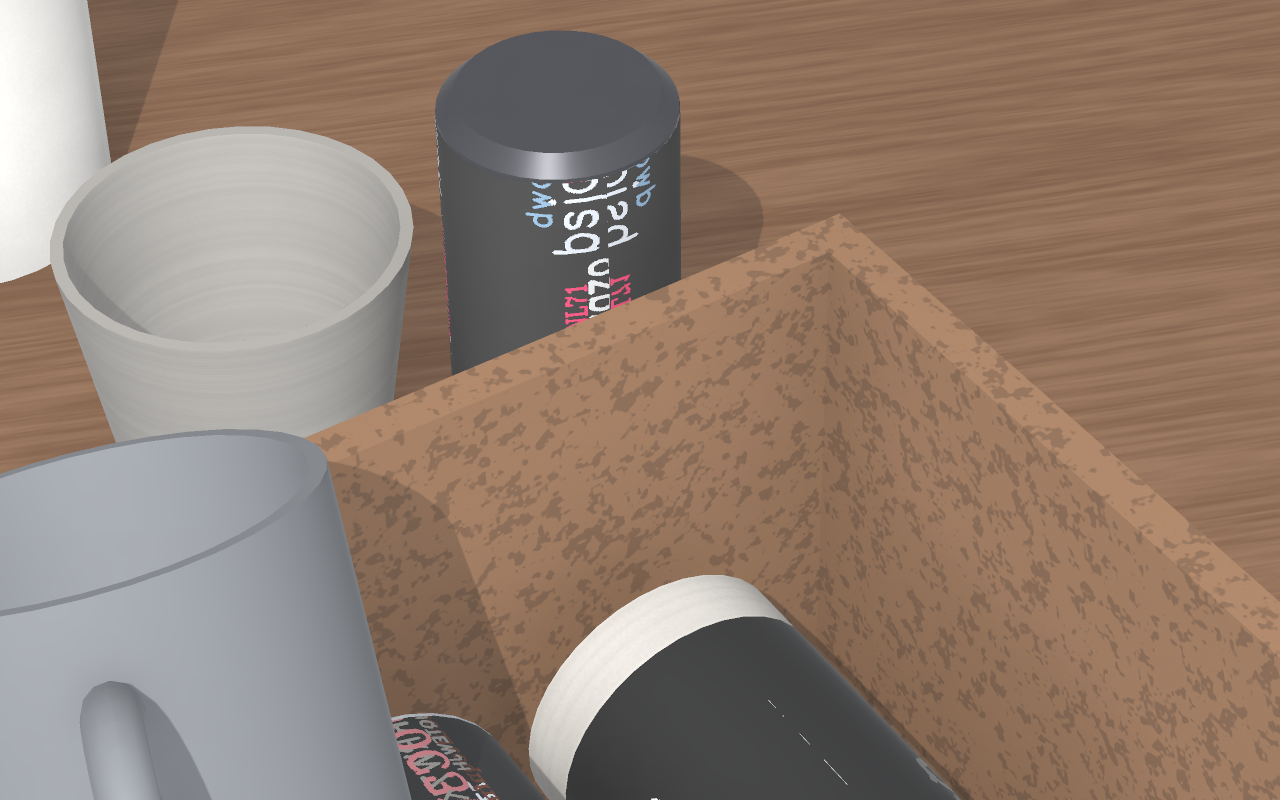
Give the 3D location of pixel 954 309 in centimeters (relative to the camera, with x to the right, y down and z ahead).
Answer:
(8.2, -2.4, 86.2)

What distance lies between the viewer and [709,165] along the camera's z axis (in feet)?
2.987

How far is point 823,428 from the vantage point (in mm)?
722

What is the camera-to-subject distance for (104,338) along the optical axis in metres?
0.734

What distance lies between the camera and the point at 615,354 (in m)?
0.670

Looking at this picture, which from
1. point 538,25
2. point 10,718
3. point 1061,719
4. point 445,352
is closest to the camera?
point 10,718

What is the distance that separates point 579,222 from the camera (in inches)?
27.58

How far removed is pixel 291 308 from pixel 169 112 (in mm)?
145

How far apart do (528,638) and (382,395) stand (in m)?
0.089

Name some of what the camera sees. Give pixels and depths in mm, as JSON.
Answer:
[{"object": "cup", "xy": [235, 276], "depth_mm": 804}]

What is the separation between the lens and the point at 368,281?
788 millimetres

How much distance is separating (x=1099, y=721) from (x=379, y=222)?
21.7 centimetres

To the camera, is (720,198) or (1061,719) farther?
(720,198)

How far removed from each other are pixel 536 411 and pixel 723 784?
84mm

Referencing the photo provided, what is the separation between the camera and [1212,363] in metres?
0.845

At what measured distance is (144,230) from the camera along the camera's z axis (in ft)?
2.578

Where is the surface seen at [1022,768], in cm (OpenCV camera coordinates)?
(8.1, 7.8, 70.1)

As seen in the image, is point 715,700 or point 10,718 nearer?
point 10,718
